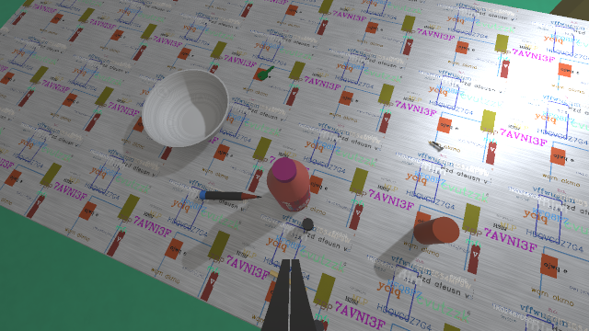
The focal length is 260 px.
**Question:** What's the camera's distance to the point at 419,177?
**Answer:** Approx. 457 mm.

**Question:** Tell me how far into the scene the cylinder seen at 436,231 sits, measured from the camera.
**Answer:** Approx. 357 mm.

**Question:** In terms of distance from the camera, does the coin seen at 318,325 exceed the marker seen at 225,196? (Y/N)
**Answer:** N.

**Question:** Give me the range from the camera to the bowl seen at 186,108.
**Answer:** Approx. 535 mm.

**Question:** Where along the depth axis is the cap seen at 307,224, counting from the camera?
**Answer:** Approx. 417 mm.

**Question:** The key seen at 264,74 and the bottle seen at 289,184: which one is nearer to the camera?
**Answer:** The bottle.

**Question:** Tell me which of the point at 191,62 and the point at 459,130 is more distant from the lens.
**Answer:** The point at 191,62.

